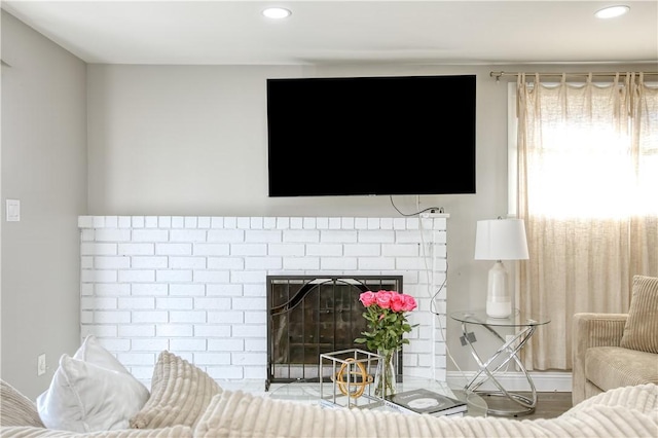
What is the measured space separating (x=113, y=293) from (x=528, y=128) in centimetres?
313

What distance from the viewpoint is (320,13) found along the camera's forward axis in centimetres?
309

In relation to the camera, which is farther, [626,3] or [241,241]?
[241,241]

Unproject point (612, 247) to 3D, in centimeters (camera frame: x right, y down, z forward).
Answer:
(197, 20, 400)

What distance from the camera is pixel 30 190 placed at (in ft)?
11.0

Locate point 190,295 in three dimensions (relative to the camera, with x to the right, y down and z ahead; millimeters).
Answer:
(-964, 534, 4004)

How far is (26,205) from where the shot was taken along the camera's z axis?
10.8 ft

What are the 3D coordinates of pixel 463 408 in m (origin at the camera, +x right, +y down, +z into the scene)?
(0.52, 0.73, 2.21)

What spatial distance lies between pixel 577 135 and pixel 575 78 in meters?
0.41

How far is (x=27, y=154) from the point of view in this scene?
331cm

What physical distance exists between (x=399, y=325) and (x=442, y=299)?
64.1 inches

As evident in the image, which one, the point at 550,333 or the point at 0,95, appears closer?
the point at 0,95

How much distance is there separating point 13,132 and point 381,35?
85.6 inches

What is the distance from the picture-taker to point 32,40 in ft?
11.0

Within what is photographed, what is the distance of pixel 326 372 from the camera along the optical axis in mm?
3918

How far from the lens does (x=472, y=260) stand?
13.5ft

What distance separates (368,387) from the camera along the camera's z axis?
257cm

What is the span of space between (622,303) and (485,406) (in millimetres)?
2186

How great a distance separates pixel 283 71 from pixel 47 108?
1.56 meters

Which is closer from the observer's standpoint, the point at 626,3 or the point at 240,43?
the point at 626,3

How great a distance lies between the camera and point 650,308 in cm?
310
